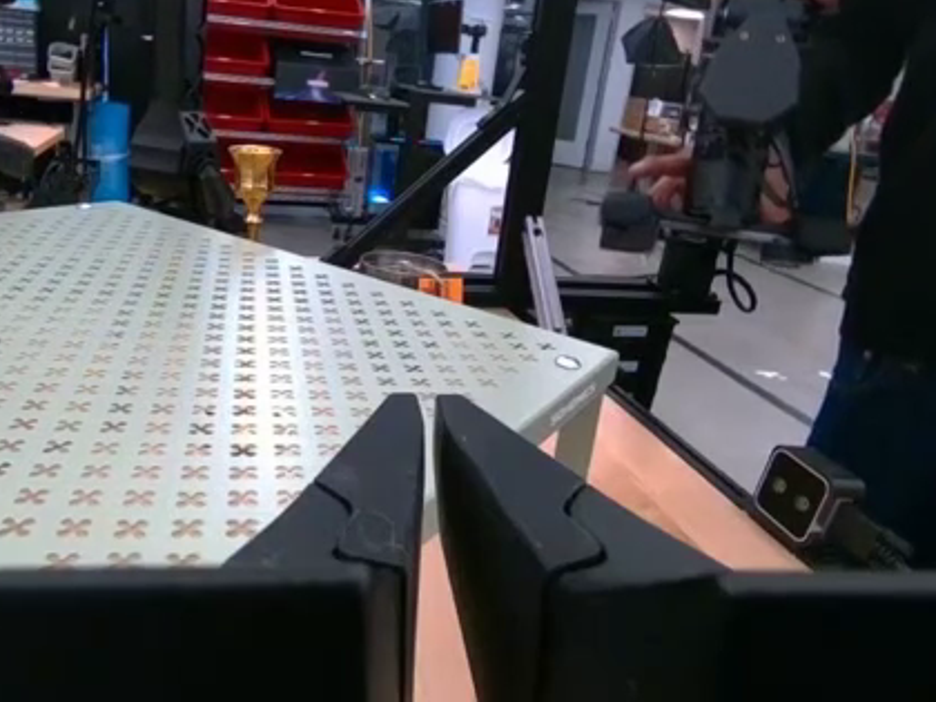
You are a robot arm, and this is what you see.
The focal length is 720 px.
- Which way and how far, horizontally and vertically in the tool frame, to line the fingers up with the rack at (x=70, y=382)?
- Left by 9.7 cm; down by 3.7 cm.
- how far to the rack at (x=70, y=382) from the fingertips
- ~14.0 cm.
